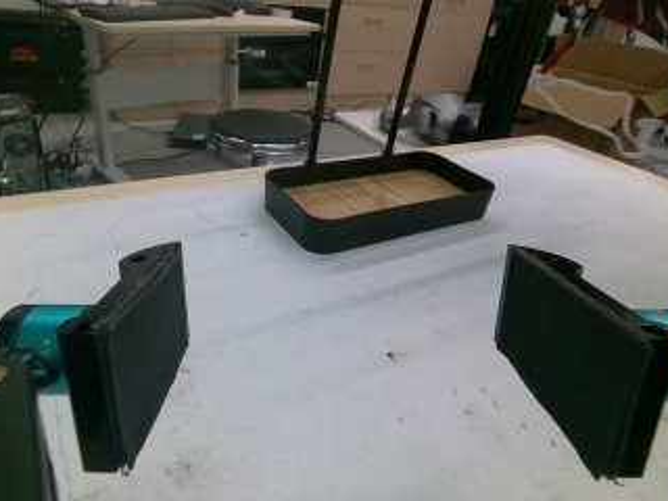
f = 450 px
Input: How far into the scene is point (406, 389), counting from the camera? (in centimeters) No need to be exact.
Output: Close to 24 centimeters.
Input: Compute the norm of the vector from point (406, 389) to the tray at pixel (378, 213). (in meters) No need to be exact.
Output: About 0.15 meters.
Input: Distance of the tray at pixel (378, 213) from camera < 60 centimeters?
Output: yes
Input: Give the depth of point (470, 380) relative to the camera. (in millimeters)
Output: Estimated at 258 millimeters.
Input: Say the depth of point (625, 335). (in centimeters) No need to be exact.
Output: 7 centimeters from the camera.
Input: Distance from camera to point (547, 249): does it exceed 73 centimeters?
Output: no
